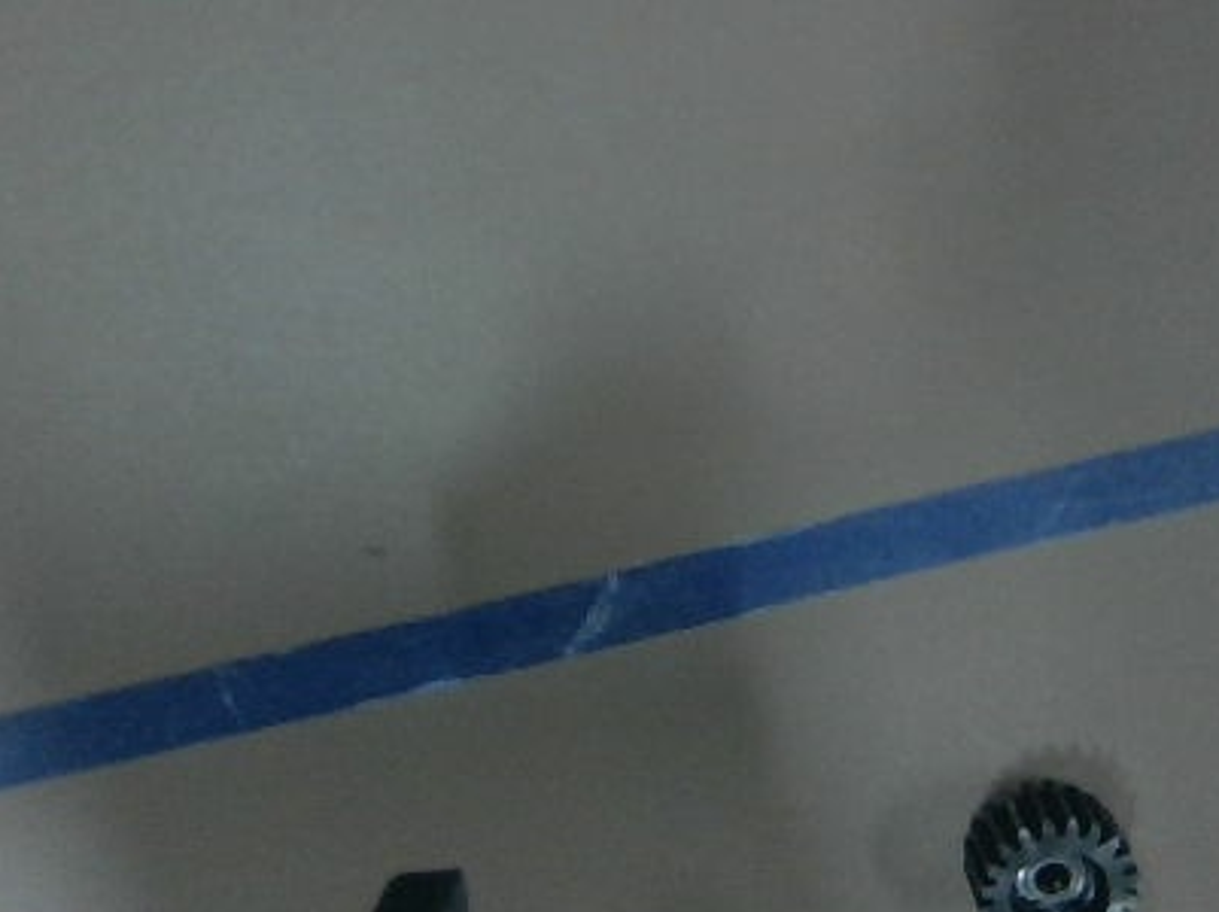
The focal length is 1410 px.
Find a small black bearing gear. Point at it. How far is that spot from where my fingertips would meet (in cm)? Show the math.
Where the fingertips would meet: at (889, 897), depth ≈ 16.0 cm
Small black bearing gear: at (1053, 870), depth ≈ 19.1 cm
Ahead = object depth - fingertip depth = 19.1 - 16.0 = 3.1 cm
Right of the fingertips ≈ 2.4 cm
Down from the fingertips ≈ 0.7 cm
Straight-line distance = √(ahead² + right² + down²) = √(3.1² + 2.4² + 0.7²) = 4.0 cm
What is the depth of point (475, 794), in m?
0.187
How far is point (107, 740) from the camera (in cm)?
18.2
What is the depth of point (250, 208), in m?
0.169
